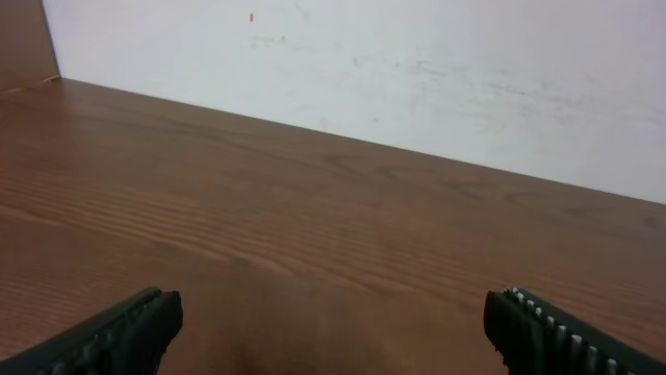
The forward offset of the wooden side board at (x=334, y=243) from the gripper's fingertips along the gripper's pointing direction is 24.9 cm.
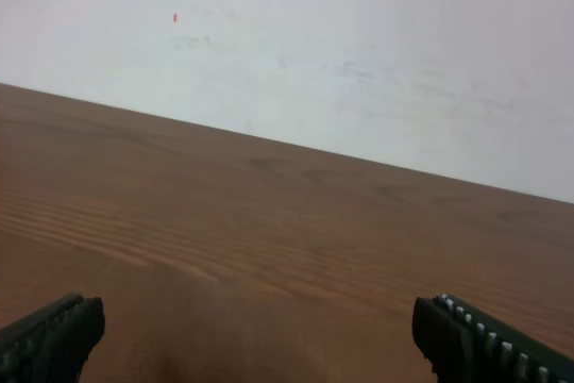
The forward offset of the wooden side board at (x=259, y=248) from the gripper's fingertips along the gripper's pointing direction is 24.9 cm.
